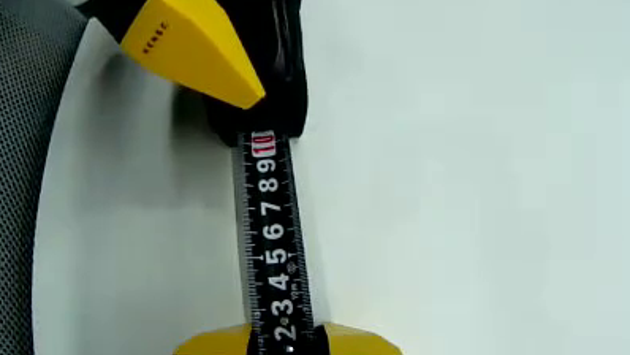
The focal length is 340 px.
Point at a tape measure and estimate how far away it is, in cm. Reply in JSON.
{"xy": [273, 257], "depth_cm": 12.6}
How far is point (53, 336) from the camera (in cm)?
12.8
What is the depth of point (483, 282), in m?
0.12
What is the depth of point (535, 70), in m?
0.17
